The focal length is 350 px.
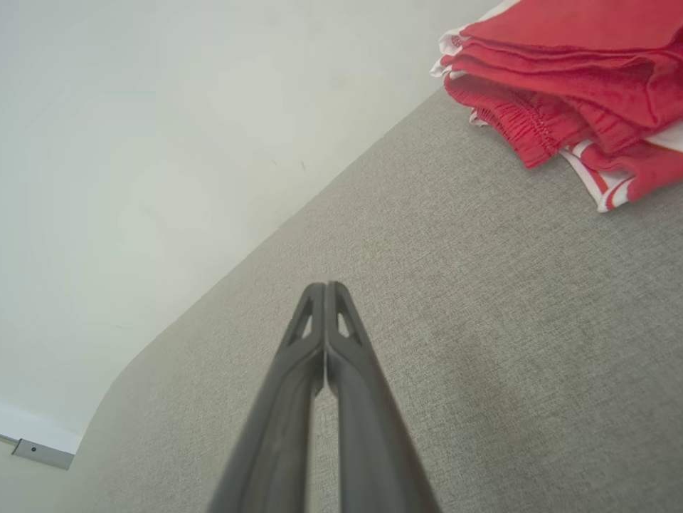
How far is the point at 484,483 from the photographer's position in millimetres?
145

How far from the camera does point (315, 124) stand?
57.5cm

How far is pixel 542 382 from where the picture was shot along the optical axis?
15.6 cm

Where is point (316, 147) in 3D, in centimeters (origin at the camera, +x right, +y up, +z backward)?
(-4.2, 18.0, -59.3)

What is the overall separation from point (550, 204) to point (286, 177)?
0.469m

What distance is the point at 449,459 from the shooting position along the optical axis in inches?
6.30

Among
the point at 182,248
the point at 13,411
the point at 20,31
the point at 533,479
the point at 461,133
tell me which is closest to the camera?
the point at 533,479

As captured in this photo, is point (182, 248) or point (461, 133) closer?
point (461, 133)

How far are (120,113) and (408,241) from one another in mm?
518

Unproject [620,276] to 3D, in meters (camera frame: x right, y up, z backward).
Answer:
(0.131, -0.009, -0.162)

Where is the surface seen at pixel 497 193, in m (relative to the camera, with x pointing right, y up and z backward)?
(0.112, 0.045, -0.255)

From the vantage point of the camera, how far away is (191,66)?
0.522 meters

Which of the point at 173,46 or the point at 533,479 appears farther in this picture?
the point at 173,46

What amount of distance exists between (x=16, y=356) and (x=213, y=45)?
83.4 cm

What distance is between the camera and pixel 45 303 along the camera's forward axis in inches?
27.72

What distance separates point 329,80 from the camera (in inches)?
21.43

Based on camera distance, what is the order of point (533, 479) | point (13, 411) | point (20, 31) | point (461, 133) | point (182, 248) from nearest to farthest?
1. point (533, 479)
2. point (461, 133)
3. point (20, 31)
4. point (182, 248)
5. point (13, 411)

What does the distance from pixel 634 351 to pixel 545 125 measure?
0.481ft

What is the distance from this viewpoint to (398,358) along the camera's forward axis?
21.5cm

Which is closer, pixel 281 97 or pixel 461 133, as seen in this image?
pixel 461 133

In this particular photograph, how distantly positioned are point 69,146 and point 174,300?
0.330 m

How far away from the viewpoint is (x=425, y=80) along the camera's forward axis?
0.552 metres

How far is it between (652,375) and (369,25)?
0.541m
